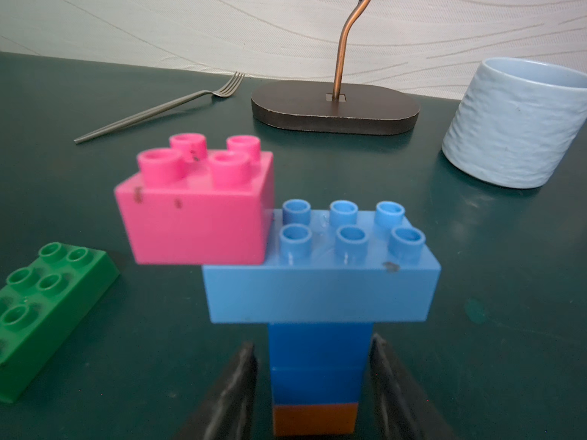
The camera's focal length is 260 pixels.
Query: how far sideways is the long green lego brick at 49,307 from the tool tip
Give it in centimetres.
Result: Left: 12.6 centimetres
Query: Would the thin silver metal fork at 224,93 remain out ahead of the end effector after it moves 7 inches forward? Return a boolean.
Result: True
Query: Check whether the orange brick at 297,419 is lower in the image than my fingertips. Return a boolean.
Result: True
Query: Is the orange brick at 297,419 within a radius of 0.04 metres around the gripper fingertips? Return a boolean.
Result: True
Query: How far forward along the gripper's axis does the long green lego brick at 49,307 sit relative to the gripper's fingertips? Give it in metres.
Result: Around 0.028 metres
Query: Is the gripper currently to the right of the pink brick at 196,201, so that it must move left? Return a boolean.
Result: True
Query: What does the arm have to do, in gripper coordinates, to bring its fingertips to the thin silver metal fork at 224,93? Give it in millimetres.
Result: Left: 133 millimetres / up: 64 millimetres / forward: 371 millimetres
